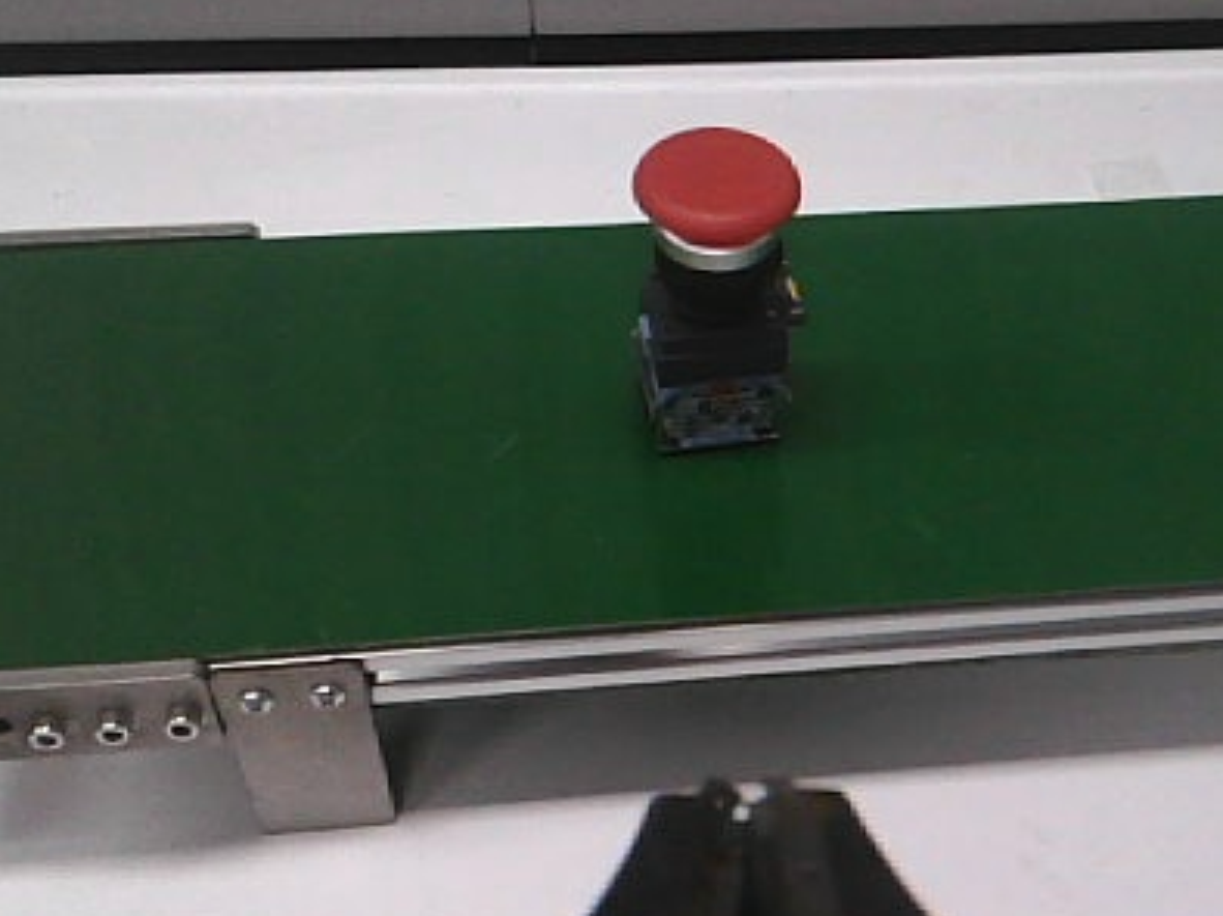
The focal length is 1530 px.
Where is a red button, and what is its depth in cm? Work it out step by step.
Pixel: (718, 184)
Endpoints: (634, 187), (799, 187)
Apparent size = 799 - 634 = 165 px
Actual size ≈ 3.7 cm
Depth = focal length × actual size / apparent size = 1530 × 3.7 / 165 = 34.3 cm
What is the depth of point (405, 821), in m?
0.402
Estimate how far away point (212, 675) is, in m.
0.345
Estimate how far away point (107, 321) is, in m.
0.416
